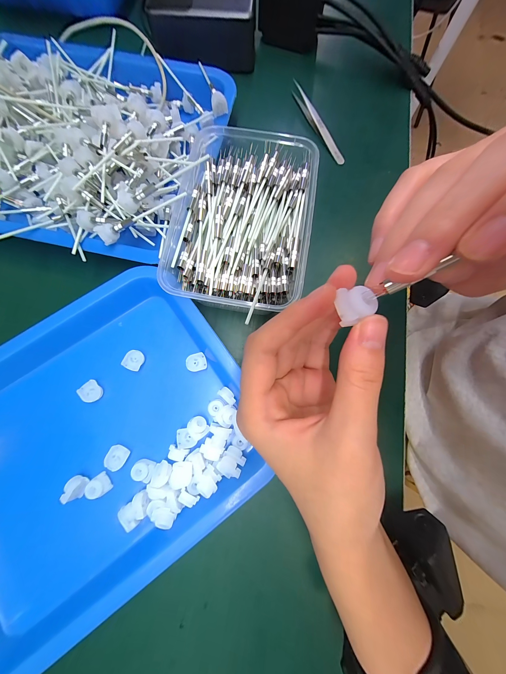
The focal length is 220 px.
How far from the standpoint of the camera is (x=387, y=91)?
297mm

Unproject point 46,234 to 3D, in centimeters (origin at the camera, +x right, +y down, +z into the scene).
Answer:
(-19.9, -9.9, 21.2)

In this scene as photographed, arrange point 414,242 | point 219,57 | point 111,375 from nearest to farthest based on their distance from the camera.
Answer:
point 414,242
point 111,375
point 219,57

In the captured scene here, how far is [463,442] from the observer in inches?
10.51

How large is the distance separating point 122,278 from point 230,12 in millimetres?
342

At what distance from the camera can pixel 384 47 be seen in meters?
0.29

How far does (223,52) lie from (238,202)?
261 mm

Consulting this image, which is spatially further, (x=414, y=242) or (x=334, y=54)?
(x=334, y=54)

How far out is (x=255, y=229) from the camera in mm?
203

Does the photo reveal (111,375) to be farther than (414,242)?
Yes

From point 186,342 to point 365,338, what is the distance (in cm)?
17.4

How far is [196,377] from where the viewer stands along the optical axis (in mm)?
216

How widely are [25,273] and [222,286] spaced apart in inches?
8.88

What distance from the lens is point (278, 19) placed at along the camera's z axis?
0.963 ft

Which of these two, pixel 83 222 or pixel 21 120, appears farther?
pixel 21 120

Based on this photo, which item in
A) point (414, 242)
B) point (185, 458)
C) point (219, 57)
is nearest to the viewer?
point (414, 242)

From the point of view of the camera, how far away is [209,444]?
7.36 inches

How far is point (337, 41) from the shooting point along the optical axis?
11.66 inches

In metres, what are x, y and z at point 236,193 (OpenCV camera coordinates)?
(-0.015, -0.135, 0.206)

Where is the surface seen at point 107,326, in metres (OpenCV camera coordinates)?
(-0.146, -0.011, 0.221)

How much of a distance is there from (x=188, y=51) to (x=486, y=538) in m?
0.67

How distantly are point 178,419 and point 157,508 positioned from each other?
0.07 meters

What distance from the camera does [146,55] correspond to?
0.864 feet
